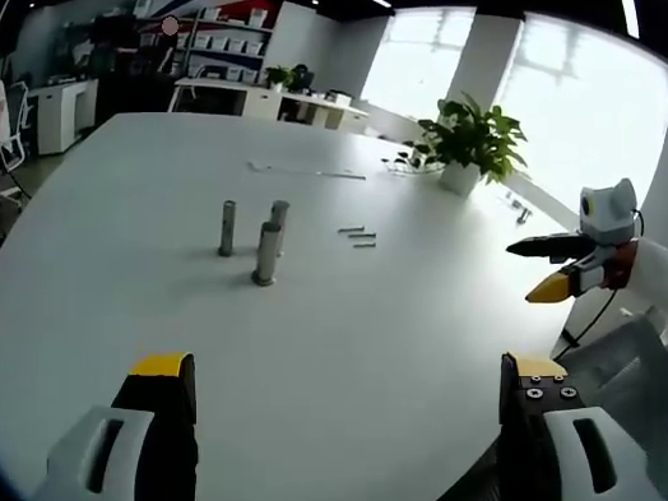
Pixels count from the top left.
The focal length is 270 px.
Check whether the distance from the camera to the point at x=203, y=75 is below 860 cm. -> Yes
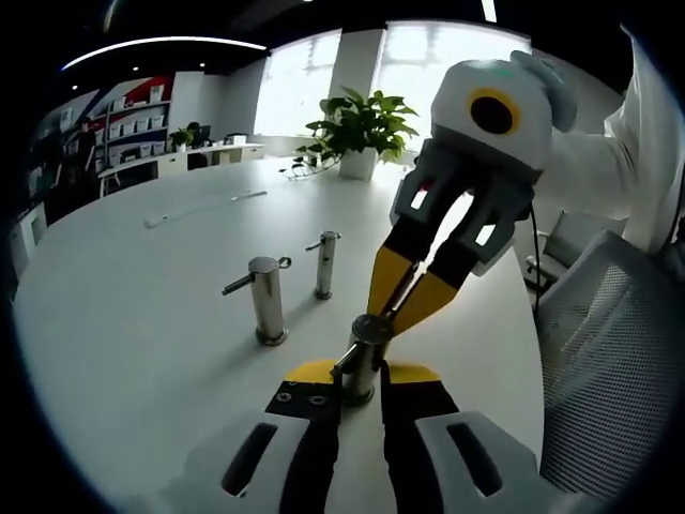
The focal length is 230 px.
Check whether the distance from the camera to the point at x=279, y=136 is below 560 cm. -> Yes
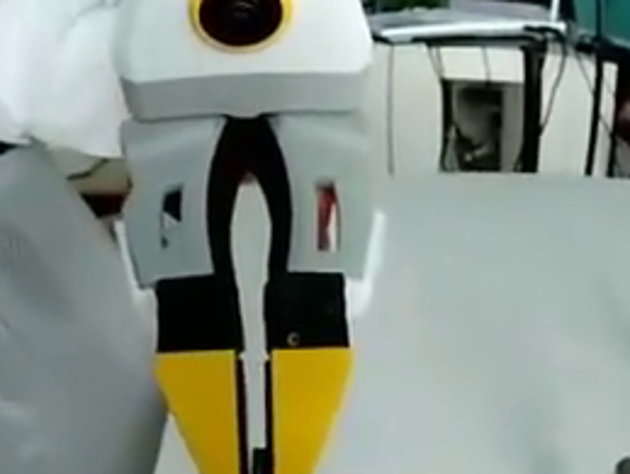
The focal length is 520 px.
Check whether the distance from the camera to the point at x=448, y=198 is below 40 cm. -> No
